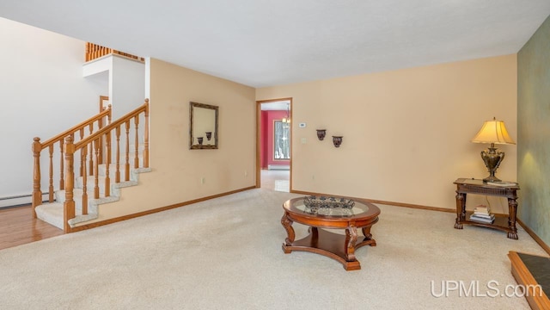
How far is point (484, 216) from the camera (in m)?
3.453
